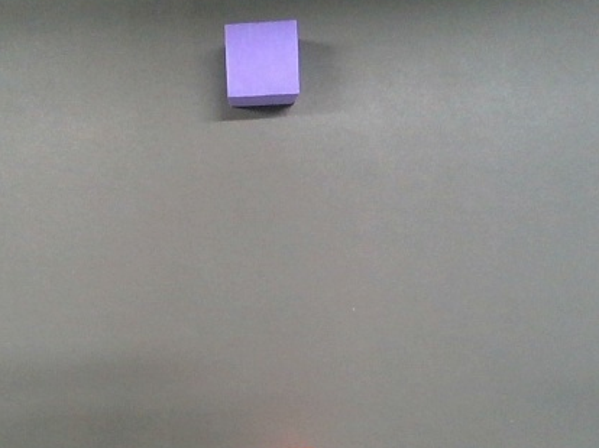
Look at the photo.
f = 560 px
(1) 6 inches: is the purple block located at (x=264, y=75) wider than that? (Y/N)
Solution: N
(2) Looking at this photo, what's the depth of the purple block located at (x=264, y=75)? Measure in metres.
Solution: 0.475 metres
